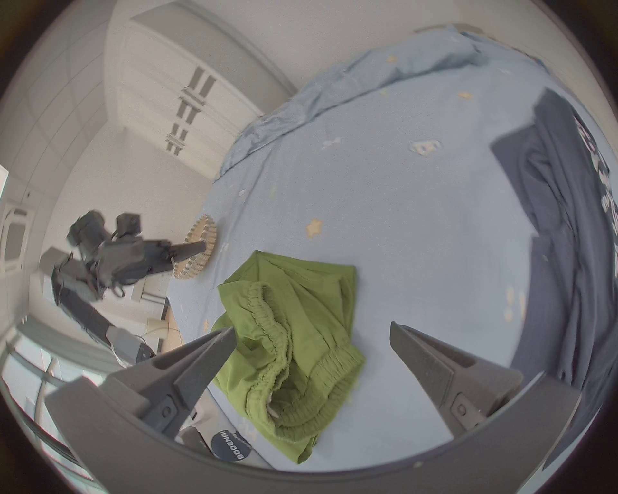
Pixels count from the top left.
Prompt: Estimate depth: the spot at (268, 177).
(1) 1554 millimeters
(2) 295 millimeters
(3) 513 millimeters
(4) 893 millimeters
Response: (3) 513 millimeters

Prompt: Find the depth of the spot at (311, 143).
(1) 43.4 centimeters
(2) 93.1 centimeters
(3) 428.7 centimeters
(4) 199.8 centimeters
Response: (1) 43.4 centimeters

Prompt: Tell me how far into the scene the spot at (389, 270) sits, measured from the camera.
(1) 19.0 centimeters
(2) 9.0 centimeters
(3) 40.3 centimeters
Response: (1) 19.0 centimeters

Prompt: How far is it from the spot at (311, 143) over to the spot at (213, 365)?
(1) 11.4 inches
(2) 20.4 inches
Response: (2) 20.4 inches

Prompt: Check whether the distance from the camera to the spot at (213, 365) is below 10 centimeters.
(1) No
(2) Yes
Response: (2) Yes

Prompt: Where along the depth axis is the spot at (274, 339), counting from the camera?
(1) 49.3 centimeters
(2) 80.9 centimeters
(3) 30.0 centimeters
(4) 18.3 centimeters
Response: (4) 18.3 centimeters

